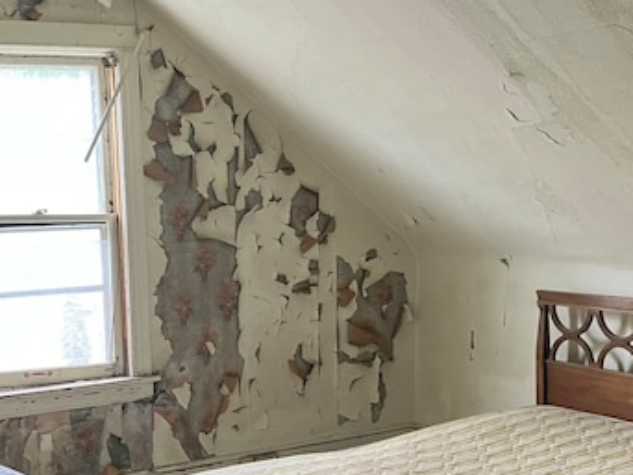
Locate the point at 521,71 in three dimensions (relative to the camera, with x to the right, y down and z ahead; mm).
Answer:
(585, -474, 2806)

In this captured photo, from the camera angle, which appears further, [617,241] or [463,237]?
[463,237]

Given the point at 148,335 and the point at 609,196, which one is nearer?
the point at 609,196

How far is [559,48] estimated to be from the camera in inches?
103

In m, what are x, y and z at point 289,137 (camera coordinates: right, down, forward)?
(-0.11, -0.42, 4.09)

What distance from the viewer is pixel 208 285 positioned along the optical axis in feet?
12.9

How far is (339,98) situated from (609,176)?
1030 millimetres

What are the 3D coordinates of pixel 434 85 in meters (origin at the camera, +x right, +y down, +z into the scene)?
(0.38, -0.48, 3.13)

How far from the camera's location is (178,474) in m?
3.90

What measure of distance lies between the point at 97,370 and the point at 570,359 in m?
1.87

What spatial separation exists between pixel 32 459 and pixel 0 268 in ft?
2.41

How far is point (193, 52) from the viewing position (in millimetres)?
3856

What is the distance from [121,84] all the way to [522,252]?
5.62ft

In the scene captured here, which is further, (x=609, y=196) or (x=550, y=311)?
(x=550, y=311)

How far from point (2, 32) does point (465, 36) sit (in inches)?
66.1

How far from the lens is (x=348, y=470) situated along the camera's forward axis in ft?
9.68

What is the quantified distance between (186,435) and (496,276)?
146cm

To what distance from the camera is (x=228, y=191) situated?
396 cm

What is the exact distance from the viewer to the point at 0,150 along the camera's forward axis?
3.54 meters

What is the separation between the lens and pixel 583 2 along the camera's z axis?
2397mm

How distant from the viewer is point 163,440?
12.7 feet
